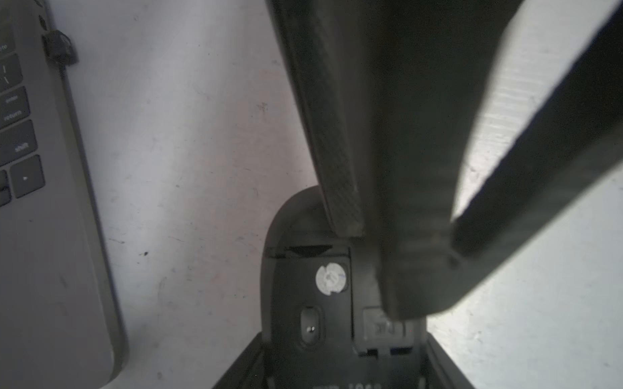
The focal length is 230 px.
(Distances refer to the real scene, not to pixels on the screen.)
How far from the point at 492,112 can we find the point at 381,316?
100mm

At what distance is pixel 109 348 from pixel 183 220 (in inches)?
2.53

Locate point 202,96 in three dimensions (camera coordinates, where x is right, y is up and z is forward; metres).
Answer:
(-0.056, 0.047, 0.119)

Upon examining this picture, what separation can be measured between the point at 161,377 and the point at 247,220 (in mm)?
80

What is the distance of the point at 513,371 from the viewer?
0.298 ft

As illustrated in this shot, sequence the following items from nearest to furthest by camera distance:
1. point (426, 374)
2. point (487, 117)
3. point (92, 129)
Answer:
point (426, 374), point (487, 117), point (92, 129)

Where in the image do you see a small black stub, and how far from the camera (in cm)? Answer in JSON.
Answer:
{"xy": [58, 46], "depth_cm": 12.3}

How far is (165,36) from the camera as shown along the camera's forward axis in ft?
0.41

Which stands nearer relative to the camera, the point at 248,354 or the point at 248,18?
the point at 248,354

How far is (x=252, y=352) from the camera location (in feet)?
0.26

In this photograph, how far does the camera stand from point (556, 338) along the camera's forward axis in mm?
90

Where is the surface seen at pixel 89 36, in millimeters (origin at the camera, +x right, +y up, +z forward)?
(-121, 81, 130)

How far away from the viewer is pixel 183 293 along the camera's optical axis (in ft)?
0.36

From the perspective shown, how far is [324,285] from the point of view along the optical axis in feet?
0.27

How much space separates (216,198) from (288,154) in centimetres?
4.1

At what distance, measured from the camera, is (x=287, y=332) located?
0.08m

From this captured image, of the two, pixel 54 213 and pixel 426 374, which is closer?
pixel 426 374

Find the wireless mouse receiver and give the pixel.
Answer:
(377, 325)

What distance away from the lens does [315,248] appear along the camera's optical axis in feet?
0.27
